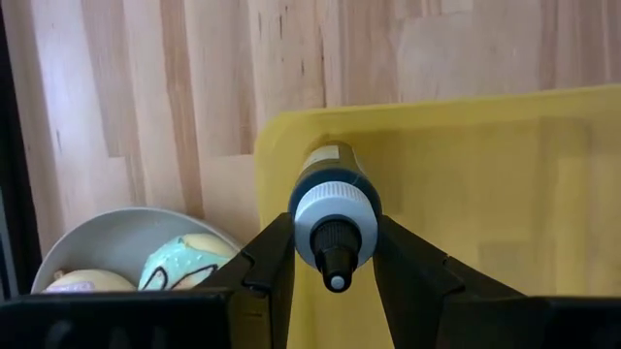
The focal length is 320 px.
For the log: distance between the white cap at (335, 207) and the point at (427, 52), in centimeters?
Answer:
13.5
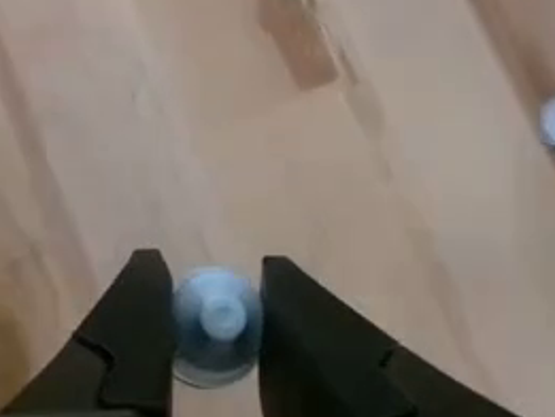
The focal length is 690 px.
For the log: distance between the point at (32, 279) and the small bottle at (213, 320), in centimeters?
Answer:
9.3
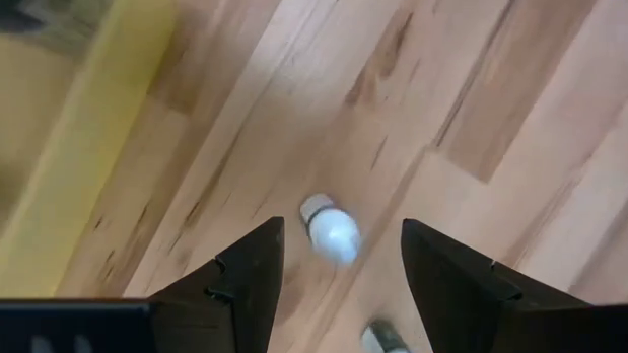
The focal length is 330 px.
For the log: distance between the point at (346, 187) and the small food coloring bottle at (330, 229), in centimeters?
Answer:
4.2
